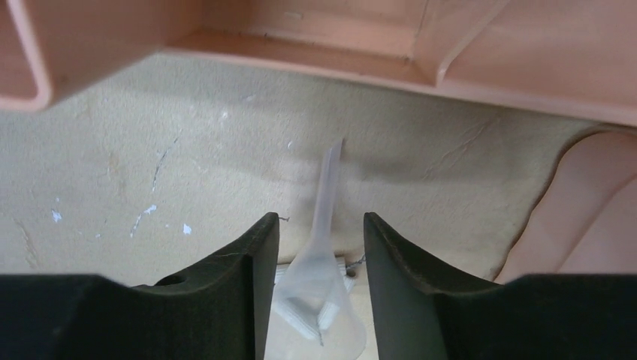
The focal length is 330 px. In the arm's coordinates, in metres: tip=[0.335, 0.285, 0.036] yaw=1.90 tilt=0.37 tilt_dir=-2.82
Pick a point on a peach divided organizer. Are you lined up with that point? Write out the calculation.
Peach divided organizer: at (527, 54)
Going straight down, the gripper lands at: (321, 192)
Offset right in the image ~ 0.071 m
Offset up in the image ~ 0.072 m
Image right, in the arm's axes = (cos(yaw), sin(yaw)) = (cos(1.90), sin(1.90)) = (-0.323, 0.946)
Image up, in the arm's axes = (-sin(yaw), cos(yaw)) = (-0.946, -0.323)
Move = offset right * image right + offset up * image up = 0.071 * (-0.323, 0.946) + 0.072 * (-0.946, -0.323) = (-0.091, 0.044) m
Goal = tip + move = (0.335, 0.285) + (-0.091, 0.044) = (0.244, 0.329) m
Length of the move = sqrt((-0.091)**2 + 0.044**2) = 0.101 m
Lined up (within 0.02 m)? 0.101 >= 0.02, so no
